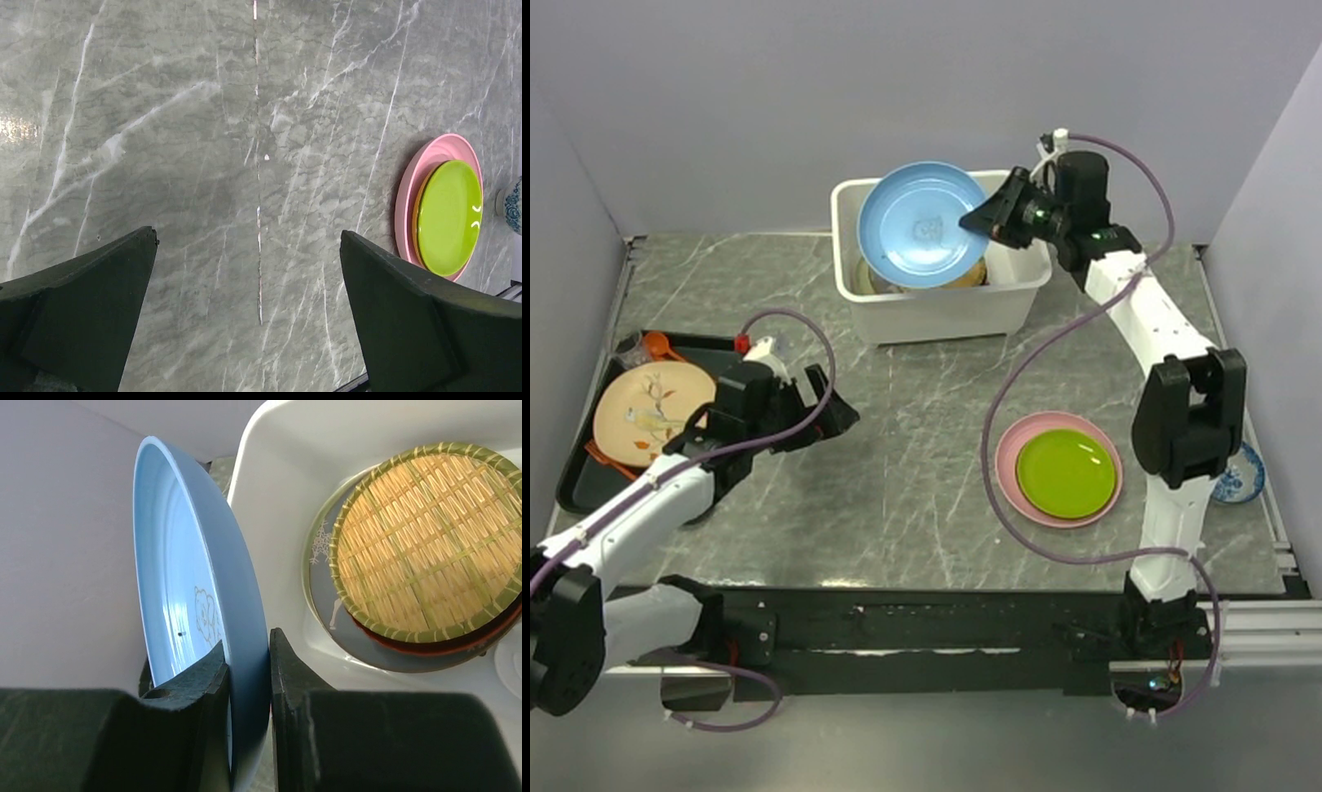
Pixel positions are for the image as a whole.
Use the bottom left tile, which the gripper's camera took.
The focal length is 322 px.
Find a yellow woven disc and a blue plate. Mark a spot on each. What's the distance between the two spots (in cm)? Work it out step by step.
Yellow woven disc: pixel (428, 539), depth ~ 28.9 cm
Blue plate: pixel (183, 604), depth ~ 23.8 cm
Offset across the image ~ 21.6 cm
Depth offset = 28.9 - 23.8 = 5.1 cm
Distance = sqrt(offset across the image**2 + depth offset**2) = sqrt(21.6**2 + 5.1**2) = 22.2 cm
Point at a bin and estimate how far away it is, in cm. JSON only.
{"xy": [326, 449], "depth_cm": 37.4}
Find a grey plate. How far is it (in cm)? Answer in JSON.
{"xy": [326, 596], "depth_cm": 35.6}
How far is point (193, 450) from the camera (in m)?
0.725
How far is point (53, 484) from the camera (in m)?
0.619
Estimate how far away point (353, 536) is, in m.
0.337
